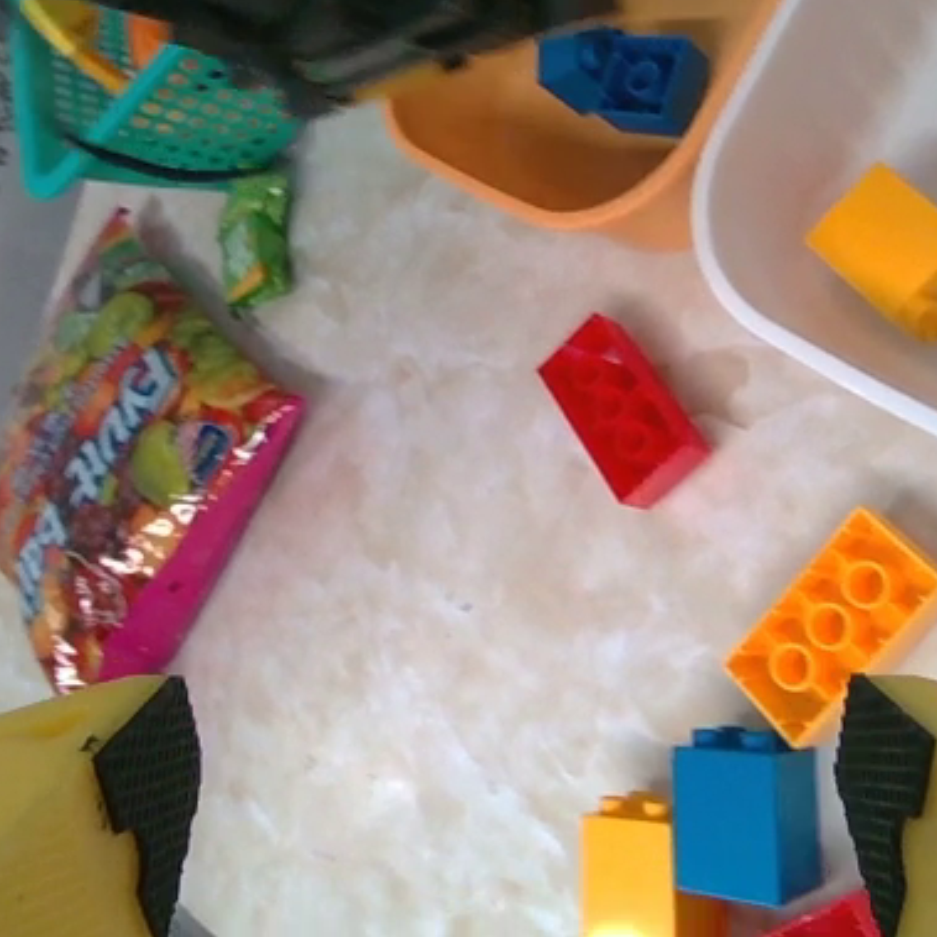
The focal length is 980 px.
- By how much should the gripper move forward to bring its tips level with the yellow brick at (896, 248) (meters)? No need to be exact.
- 0.19 m ahead.
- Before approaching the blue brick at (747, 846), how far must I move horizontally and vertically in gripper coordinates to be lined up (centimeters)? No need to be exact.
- Go 6 cm right and 16 cm down.
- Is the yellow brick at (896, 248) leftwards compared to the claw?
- No.
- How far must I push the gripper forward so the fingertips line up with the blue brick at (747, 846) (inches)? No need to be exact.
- About 4 in, forward only.
